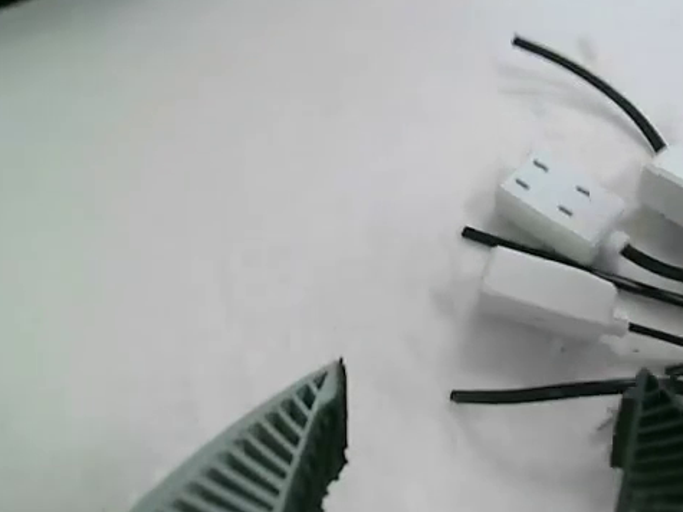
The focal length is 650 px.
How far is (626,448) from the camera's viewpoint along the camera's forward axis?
0.350 ft

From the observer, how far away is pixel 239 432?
107 millimetres

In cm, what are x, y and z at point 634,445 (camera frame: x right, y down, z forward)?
(4.8, 3.1, 10.6)

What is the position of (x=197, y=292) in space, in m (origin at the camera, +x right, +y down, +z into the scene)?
(-0.060, 0.015, 0.275)

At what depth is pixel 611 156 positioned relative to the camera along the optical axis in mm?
261

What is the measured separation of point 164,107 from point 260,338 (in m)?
0.125

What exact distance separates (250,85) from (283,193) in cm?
5.9

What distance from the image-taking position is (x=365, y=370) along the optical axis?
0.246 m

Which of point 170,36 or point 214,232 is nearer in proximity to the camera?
point 214,232

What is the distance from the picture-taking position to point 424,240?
263mm

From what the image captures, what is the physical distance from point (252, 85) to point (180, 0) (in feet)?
0.225

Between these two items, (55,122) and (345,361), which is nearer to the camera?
(345,361)

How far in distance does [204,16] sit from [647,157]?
8.50 inches

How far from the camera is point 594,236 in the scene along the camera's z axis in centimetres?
23.9

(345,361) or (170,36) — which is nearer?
(345,361)

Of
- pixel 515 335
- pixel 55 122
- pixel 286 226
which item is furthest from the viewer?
pixel 55 122

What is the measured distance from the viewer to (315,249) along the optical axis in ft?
0.891

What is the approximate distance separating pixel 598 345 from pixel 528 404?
3.4 cm

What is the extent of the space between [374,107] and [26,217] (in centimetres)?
16.8

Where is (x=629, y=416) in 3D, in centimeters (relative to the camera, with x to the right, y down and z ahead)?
(5.0, 2.8, 11.3)

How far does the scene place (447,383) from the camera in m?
0.239

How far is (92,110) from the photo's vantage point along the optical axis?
0.319 meters

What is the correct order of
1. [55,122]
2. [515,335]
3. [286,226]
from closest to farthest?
[515,335] → [286,226] → [55,122]
